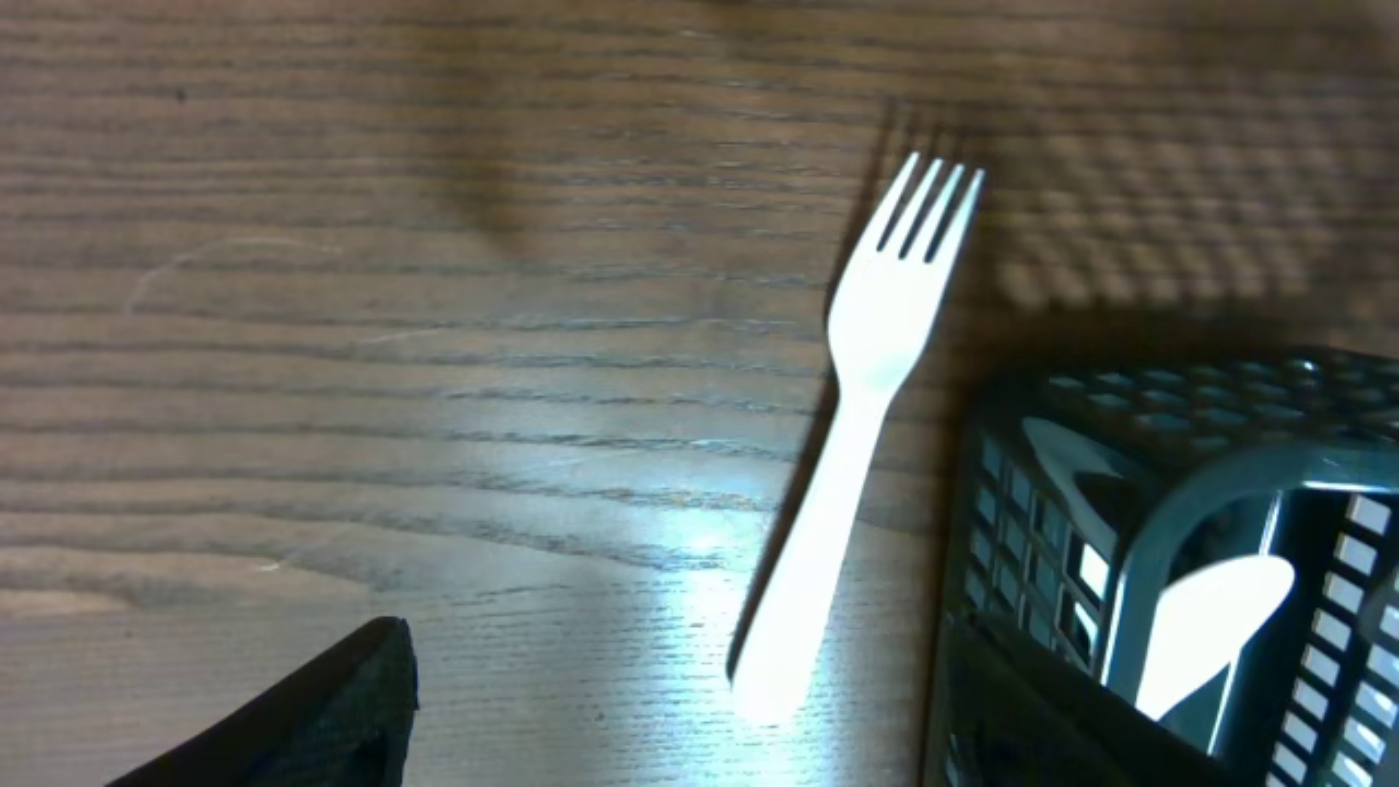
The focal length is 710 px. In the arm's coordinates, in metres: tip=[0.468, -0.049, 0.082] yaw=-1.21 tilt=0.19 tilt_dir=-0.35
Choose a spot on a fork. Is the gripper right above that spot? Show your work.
Fork: at (890, 287)
Spot straight below the gripper: (658, 418)
Error right in the picture: about 0.058 m
Error up in the picture: about 0.034 m
Picture right, in the arm's axes = (cos(yaw), sin(yaw)) = (cos(-1.21), sin(-1.21)) = (0.353, -0.936)
Picture up, in the arm's axes = (-sin(yaw), cos(yaw)) = (0.936, 0.353)
Move = error right * picture right + error up * picture up = 0.058 * (0.353, -0.936) + 0.034 * (0.936, 0.353) = (0.052, -0.042) m
Goal = tip + move = (0.468, -0.049) + (0.052, -0.042) = (0.520, -0.091) m
Length of the move = sqrt(0.052^2 + (-0.042)^2) = 0.067 m
Lined up (within 0.02 m)? 0.067 >= 0.02, so no
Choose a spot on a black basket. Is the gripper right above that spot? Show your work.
Black basket: at (1148, 471)
Spot straight below the gripper: (658, 418)
Error right in the picture: about 0.087 m
Error up in the picture: about 0.009 m (as if seen from straight overhead; perspective puts the point's pixel below the landing spot)
Picture right, in the arm's axes = (cos(yaw), sin(yaw)) = (cos(-1.21), sin(-1.21)) = (0.353, -0.936)
Picture up, in the arm's axes = (-sin(yaw), cos(yaw)) = (0.936, 0.353)
Move = error right * picture right + error up * picture up = 0.087 * (0.353, -0.936) + 0.009 * (0.936, 0.353) = (0.039, -0.078) m
Goal = tip + move = (0.468, -0.049) + (0.039, -0.078) = (0.507, -0.127) m
Length of the move = sqrt(0.039^2 + (-0.078)^2) = 0.087 m
Lined up (within 0.02 m)? 0.087 >= 0.02, so no
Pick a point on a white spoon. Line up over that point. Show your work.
White spoon: at (1216, 604)
Spot straight below the gripper: (658, 418)
Error right in the picture: about 0.152 m
Error up in the picture: about -0.052 m
Picture right, in the arm's axes = (cos(yaw), sin(yaw)) = (cos(-1.21), sin(-1.21)) = (0.353, -0.936)
Picture up, in the arm's axes = (-sin(yaw), cos(yaw)) = (0.936, 0.353)
Move = error right * picture right + error up * picture up = 0.152 * (0.353, -0.936) + (-0.052) * (0.936, 0.353) = (0.005, -0.161) m
Goal = tip + move = (0.468, -0.049) + (0.005, -0.161) = (0.473, -0.210) m
Length of the move = sqrt(0.005^2 + (-0.161)^2) = 0.161 m
Lined up already (within 0.02 m)? 0.161 >= 0.02, so no
